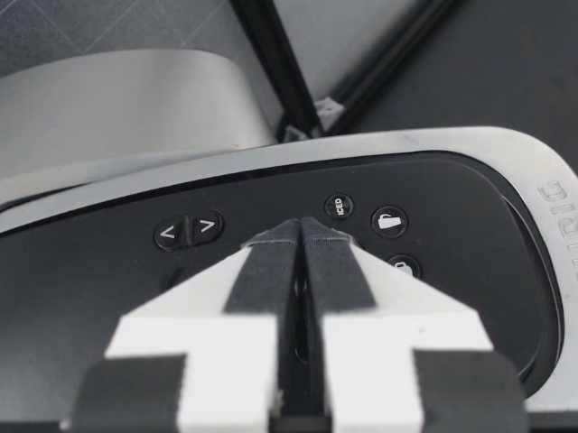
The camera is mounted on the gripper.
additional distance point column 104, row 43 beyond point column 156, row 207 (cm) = 13.5
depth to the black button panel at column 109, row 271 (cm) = 16.6
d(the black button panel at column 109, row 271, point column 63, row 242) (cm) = 1.9
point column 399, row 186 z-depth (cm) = 16.8
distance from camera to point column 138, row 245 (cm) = 16.8
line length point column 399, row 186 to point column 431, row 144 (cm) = 1.8
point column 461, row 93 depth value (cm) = 50.0
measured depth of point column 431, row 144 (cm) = 17.5
